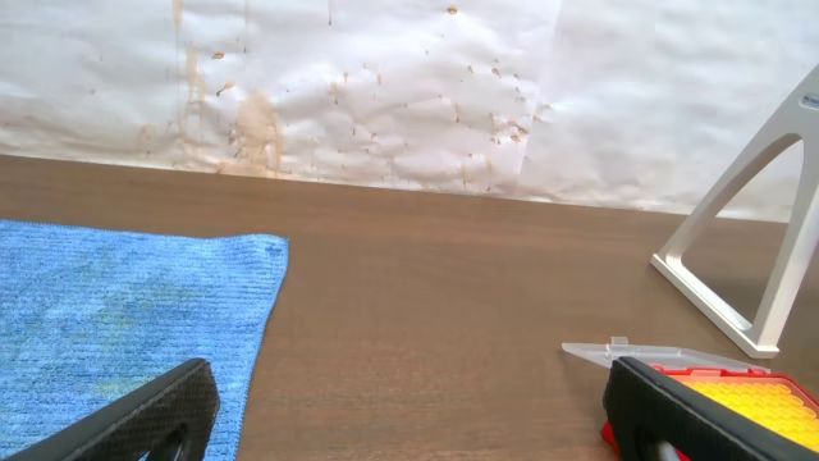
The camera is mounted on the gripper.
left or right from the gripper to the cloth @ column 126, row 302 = left
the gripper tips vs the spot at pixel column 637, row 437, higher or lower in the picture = higher
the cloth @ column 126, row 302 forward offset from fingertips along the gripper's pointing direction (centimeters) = 19.4
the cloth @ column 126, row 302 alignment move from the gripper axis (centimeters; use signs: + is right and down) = -24.2, 13.1
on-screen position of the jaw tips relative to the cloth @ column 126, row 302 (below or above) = below
